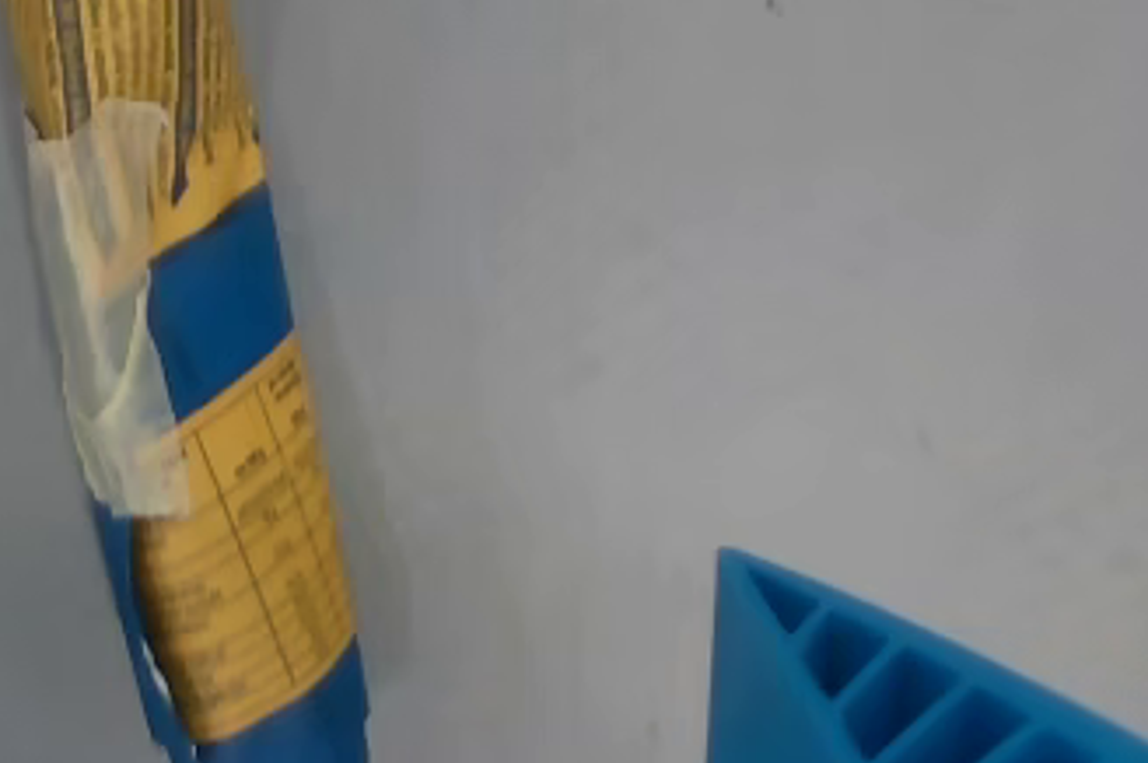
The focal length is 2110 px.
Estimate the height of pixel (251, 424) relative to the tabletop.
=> Its height is 2.4 centimeters.
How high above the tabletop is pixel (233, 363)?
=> It's 2.3 centimeters up.
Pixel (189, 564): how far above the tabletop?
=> Its height is 3.5 centimeters.
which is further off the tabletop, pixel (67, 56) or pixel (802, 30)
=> Pixel (67, 56) is higher.
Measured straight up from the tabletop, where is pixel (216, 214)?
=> It's 1.5 centimeters up.
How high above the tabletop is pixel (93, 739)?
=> It's 0.0 centimeters up.
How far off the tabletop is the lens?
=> The camera is at 31.2 centimeters.
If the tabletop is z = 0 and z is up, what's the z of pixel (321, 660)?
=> It's 2.6 centimeters up.
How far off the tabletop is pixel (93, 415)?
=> It's 3.4 centimeters up.
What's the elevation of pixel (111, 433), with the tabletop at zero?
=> Its height is 3.7 centimeters.
